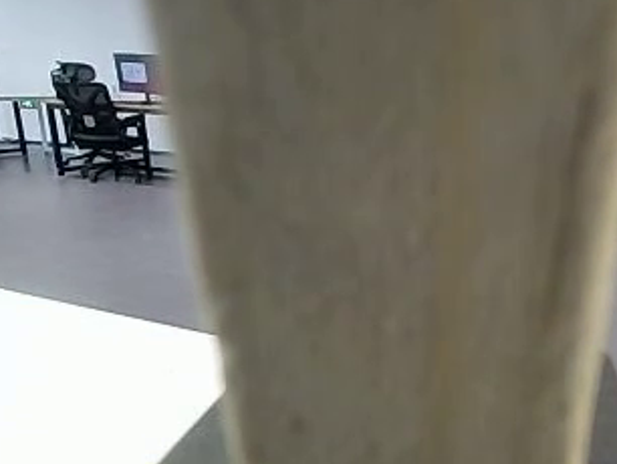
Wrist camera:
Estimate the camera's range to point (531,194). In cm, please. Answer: The range from the camera to point (531,194) is 4.2 cm.
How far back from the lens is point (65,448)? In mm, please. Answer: The distance from the camera to point (65,448) is 405 mm.
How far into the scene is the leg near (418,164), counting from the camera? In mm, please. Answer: From where the picture was taken, the leg near (418,164) is about 43 mm away.
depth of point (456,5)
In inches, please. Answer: From the viewpoint of this photo, point (456,5) is 1.6 in away.
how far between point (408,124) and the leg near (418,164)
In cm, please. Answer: The distance from point (408,124) to the leg near (418,164) is 0.3 cm.
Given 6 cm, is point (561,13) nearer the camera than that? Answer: Yes
